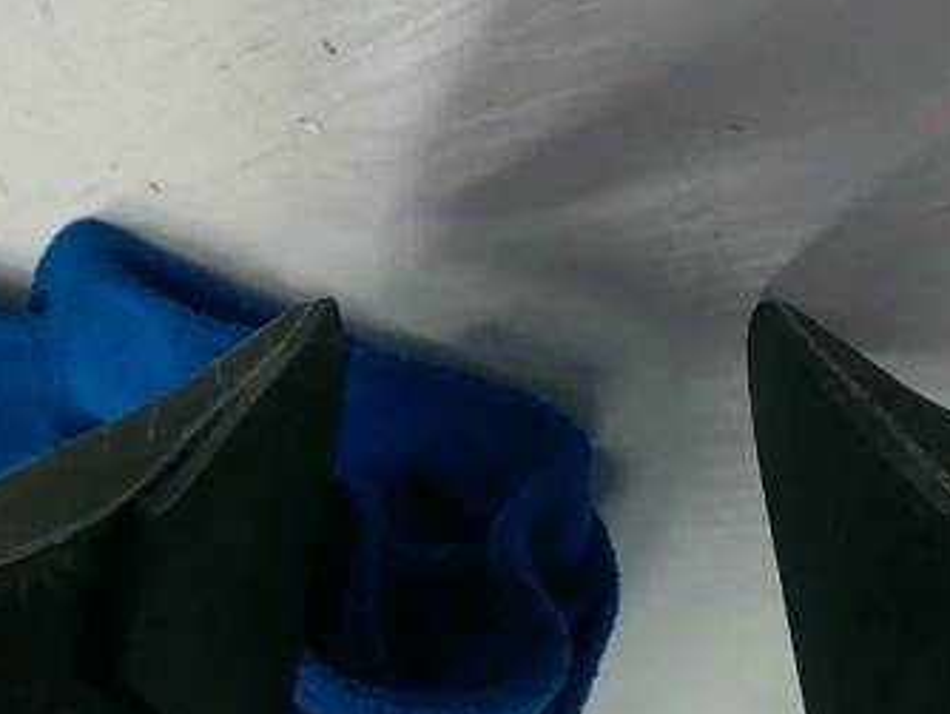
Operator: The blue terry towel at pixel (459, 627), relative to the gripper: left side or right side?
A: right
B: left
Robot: B
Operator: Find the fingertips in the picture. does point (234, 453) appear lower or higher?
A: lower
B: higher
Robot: A
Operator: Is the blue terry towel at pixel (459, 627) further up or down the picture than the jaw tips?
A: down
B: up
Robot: A
